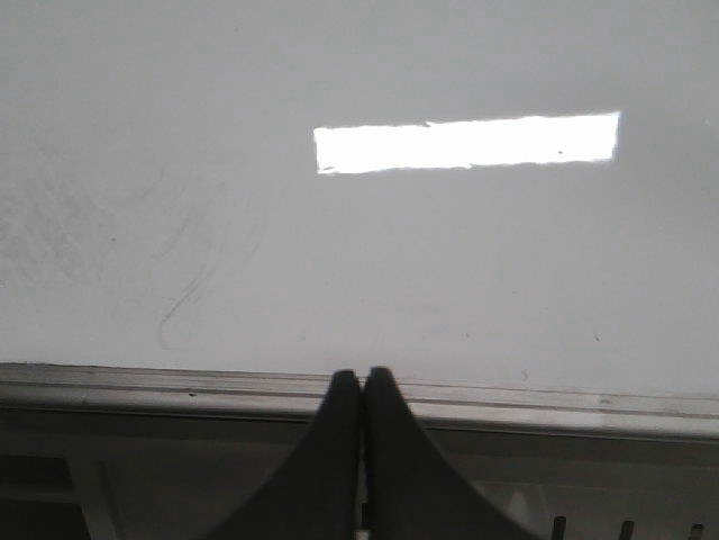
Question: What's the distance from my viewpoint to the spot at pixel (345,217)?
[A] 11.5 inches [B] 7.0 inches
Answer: [A]

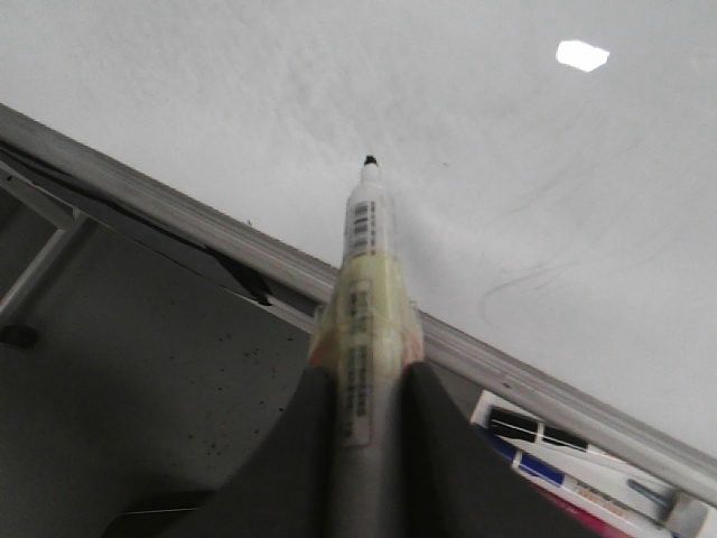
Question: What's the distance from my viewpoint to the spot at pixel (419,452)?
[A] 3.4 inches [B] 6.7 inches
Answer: [A]

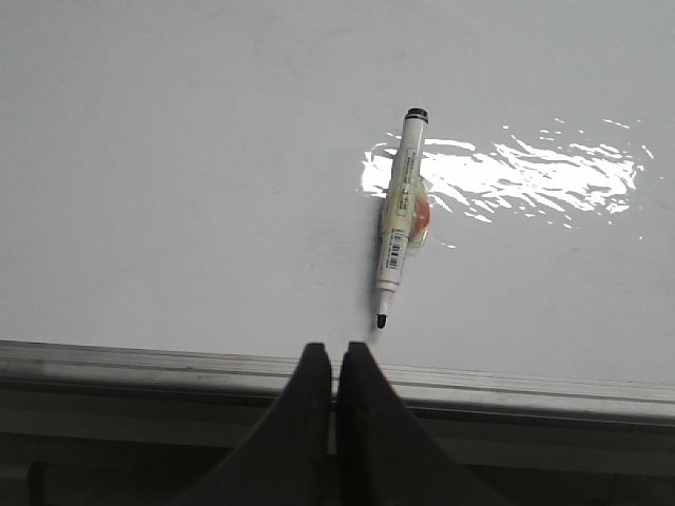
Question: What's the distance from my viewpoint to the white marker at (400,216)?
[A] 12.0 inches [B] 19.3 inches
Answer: [A]

